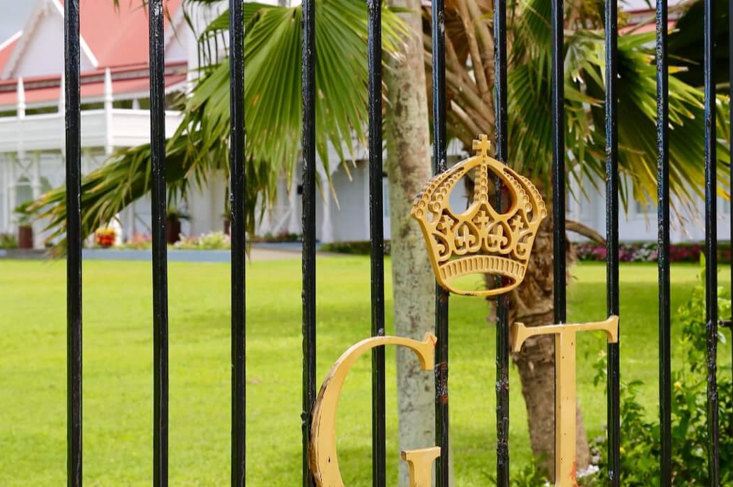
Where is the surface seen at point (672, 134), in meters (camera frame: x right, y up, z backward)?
(1.25, 0.45, -4.70)

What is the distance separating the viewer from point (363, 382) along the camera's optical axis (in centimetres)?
1105

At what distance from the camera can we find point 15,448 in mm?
8917

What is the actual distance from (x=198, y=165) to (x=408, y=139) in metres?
0.97

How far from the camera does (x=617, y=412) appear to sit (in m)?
2.13

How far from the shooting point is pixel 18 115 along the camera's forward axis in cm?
2390

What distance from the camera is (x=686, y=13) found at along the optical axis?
15.3ft

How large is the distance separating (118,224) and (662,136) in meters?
23.7

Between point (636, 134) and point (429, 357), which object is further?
point (636, 134)

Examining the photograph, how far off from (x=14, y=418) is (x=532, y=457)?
18.9ft

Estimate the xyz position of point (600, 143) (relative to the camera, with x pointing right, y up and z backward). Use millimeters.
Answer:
(1074, 461, -5308)

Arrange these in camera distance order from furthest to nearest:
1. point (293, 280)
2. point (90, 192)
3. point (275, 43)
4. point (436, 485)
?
1. point (293, 280)
2. point (90, 192)
3. point (275, 43)
4. point (436, 485)

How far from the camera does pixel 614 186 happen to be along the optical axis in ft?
7.12

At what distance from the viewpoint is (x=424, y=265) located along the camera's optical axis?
4336 millimetres

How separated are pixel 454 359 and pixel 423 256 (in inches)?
271

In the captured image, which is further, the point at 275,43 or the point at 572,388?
the point at 275,43

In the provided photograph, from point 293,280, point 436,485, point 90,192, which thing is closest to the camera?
point 436,485

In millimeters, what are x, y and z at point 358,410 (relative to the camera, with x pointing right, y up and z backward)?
(-63, -1408, -9989)

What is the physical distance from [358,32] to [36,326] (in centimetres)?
1097

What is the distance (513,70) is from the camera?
4542 mm

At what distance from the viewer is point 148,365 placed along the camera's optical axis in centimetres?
1196

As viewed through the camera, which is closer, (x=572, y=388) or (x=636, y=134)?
(x=572, y=388)

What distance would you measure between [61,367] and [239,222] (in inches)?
415
